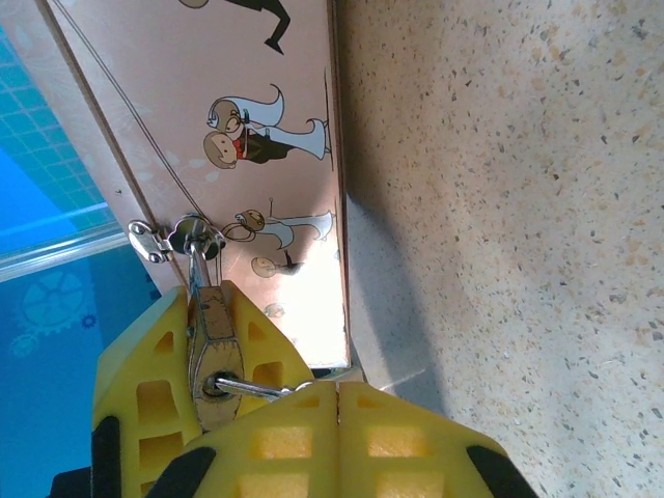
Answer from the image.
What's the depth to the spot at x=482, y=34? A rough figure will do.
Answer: 15 centimeters.
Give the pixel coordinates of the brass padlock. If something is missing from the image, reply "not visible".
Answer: x=215, y=330
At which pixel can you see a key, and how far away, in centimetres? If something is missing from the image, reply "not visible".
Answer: x=252, y=388, 11 centimeters
